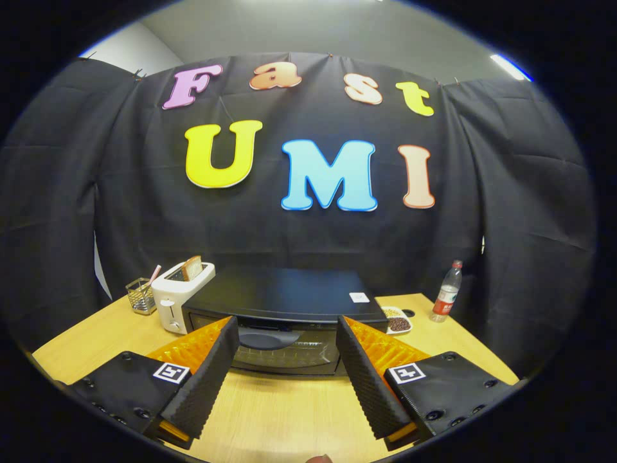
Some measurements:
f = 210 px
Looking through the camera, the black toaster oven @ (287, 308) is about 0.289 meters away.
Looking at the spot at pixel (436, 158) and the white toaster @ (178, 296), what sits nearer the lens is the white toaster @ (178, 296).
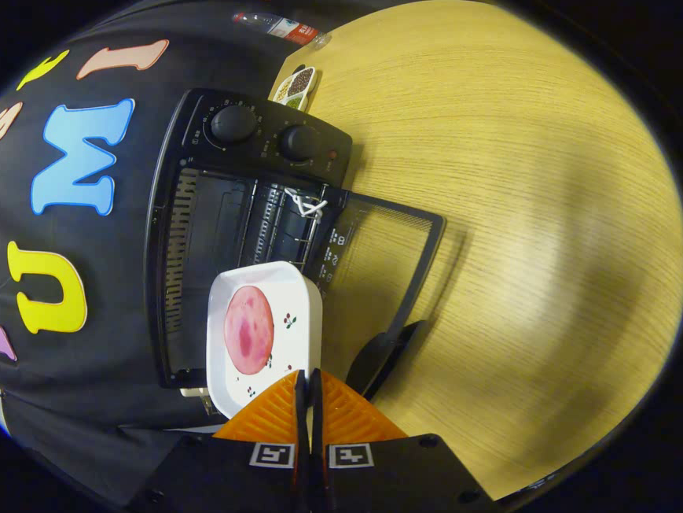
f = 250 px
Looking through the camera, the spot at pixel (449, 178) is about 0.183 meters away.
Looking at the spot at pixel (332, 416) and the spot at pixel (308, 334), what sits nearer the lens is the spot at pixel (332, 416).
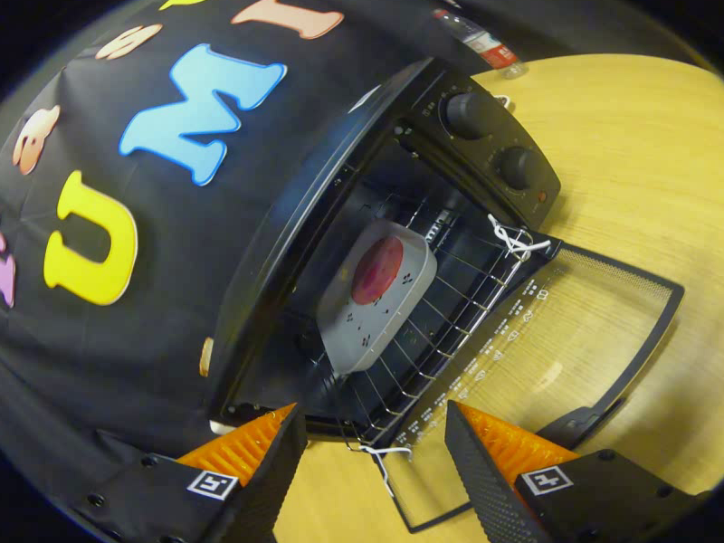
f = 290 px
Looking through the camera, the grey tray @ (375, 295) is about 0.272 meters away.
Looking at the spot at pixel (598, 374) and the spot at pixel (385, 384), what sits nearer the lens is the spot at pixel (598, 374).
